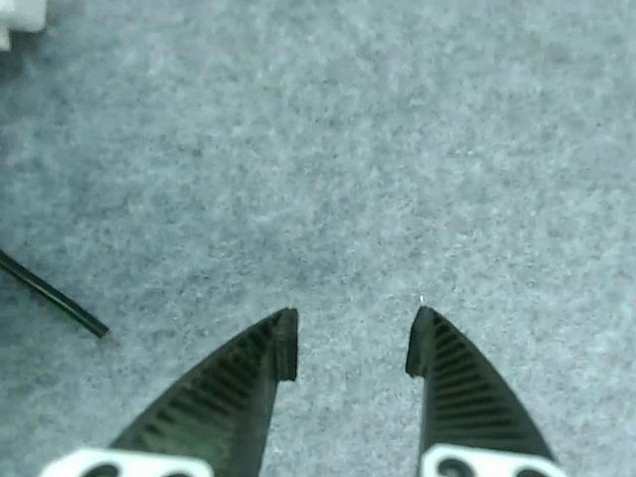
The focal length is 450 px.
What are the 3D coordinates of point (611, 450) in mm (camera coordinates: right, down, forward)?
(101, 76, 160)

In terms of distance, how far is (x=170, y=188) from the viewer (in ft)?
0.505

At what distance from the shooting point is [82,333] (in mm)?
159

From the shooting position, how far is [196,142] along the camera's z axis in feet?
0.500

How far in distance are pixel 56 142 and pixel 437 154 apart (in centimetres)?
13.0

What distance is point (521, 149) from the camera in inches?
6.01

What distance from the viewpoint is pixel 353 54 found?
0.150 meters

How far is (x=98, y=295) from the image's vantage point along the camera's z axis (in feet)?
0.517

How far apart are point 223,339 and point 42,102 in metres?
0.101

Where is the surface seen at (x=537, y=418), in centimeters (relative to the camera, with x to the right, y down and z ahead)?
(7.4, 6.4, 16.1)

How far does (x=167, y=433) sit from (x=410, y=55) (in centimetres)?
13.1

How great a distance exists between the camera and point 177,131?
0.152 m

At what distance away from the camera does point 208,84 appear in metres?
0.151

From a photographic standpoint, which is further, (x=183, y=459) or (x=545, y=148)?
(x=545, y=148)

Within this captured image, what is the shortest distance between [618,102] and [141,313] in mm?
179

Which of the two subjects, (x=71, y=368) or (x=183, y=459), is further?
(x=71, y=368)

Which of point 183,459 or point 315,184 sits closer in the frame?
point 183,459

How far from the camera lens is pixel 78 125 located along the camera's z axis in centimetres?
15.2

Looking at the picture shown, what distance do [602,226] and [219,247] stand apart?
0.435ft

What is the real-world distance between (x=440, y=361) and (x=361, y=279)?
56mm

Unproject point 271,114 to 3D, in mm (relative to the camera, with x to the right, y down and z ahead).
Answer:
(-20, -42, 152)
